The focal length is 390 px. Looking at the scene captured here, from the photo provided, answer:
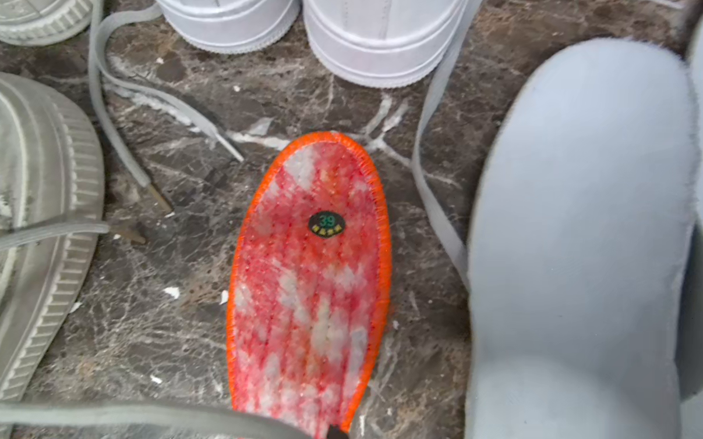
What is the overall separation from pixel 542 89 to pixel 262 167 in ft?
0.46

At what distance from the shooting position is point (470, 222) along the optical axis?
0.628 feet

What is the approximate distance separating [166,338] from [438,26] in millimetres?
183

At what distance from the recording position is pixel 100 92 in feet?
0.66

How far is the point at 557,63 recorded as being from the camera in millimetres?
200

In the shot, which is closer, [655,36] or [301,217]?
[301,217]

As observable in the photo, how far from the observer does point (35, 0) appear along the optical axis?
179mm

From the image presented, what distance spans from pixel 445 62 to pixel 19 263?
21.6 cm

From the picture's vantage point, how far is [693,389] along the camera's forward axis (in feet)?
0.52

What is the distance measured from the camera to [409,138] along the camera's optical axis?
20.4 cm

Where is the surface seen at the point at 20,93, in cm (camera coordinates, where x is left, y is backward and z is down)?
(14.7, -15.9, -5.2)

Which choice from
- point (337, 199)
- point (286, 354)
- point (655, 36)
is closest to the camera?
point (286, 354)

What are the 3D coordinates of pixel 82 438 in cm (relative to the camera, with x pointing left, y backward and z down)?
(13.2, -17.9, 10.1)

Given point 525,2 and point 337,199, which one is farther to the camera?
point 525,2

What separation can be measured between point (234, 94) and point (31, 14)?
10.6 cm

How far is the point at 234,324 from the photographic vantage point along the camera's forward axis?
0.18m

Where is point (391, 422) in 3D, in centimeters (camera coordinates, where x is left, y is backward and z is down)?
(-1.7, -18.5, 8.8)

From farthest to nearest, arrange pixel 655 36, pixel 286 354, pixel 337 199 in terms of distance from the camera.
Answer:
pixel 655 36 → pixel 337 199 → pixel 286 354

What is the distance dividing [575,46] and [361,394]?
0.603 ft

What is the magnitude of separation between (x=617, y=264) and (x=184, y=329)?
19.8 centimetres

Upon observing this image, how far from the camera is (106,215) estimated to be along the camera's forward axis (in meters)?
0.20

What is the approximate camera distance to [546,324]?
0.17 meters

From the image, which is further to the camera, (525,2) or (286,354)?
(525,2)
